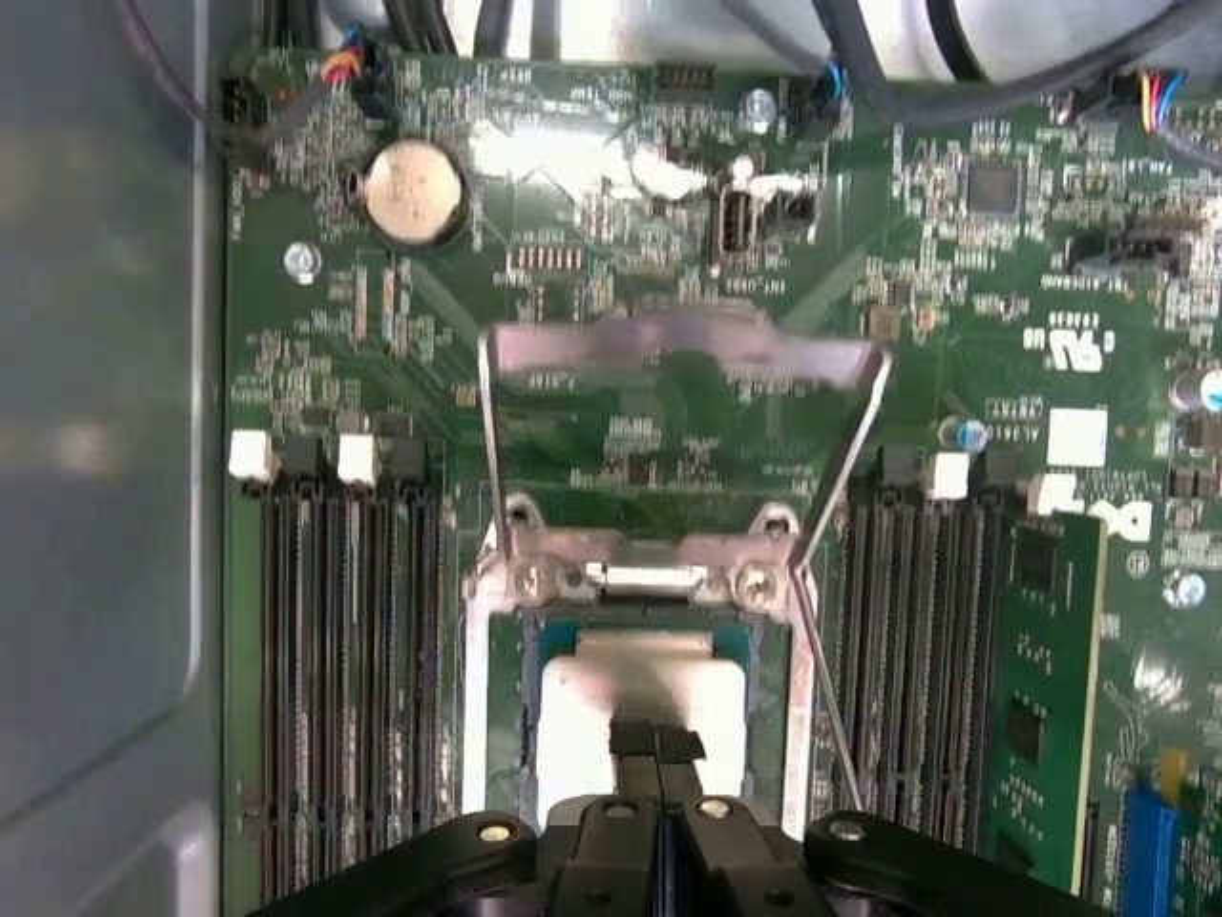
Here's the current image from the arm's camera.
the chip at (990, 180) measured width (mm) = 11
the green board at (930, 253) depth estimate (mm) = 164
